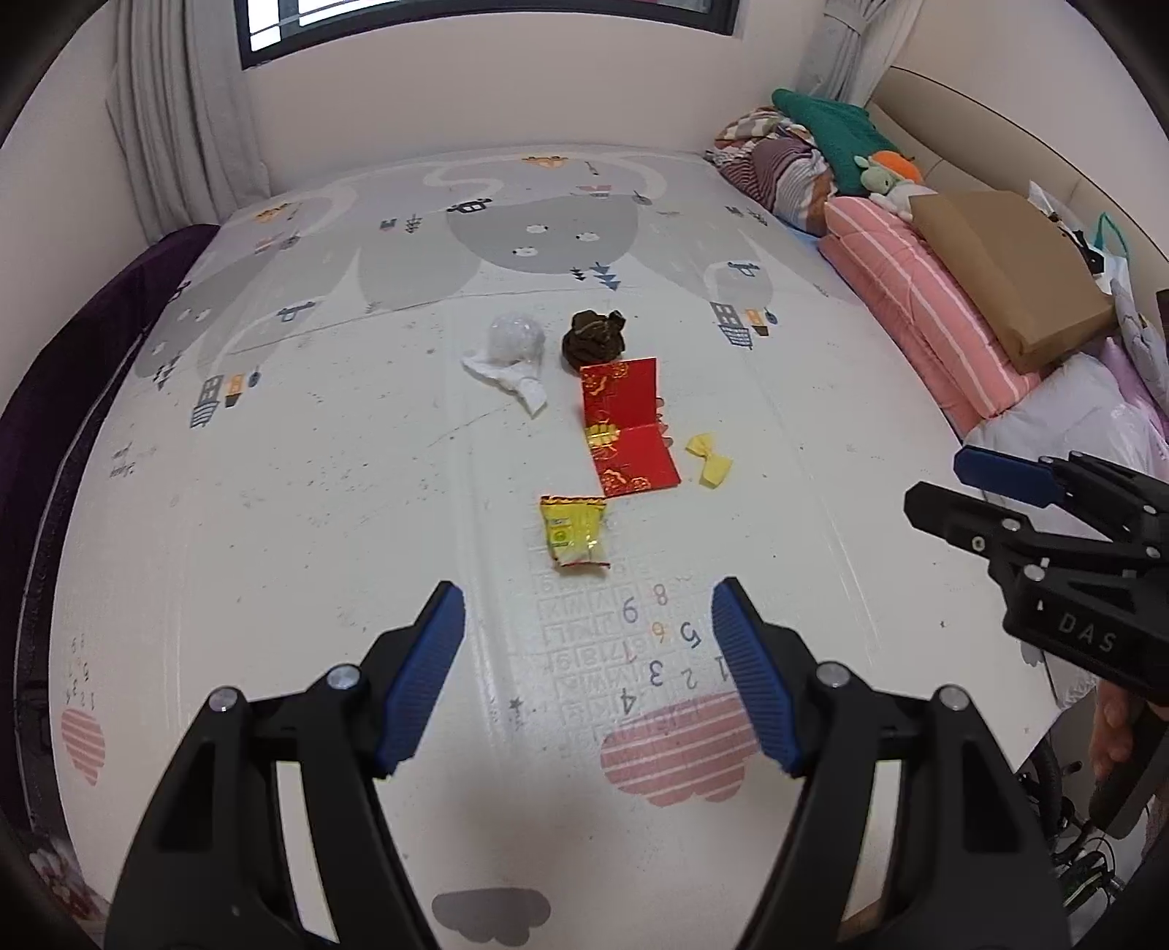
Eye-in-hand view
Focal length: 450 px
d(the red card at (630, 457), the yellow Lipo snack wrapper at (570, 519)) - 11 cm
